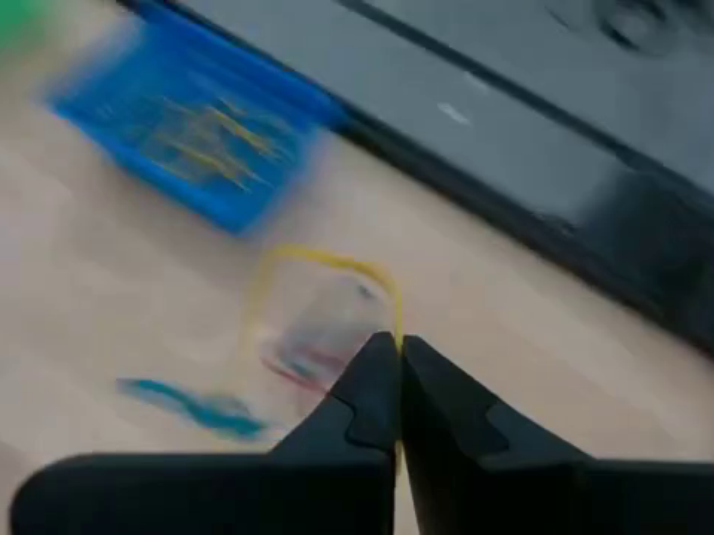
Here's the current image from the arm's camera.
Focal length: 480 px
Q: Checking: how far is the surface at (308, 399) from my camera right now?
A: 29 centimeters
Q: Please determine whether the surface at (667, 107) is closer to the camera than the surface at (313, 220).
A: No
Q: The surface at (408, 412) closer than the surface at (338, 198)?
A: Yes
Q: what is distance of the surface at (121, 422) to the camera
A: 28 centimeters
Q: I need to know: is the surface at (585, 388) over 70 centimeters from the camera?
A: No
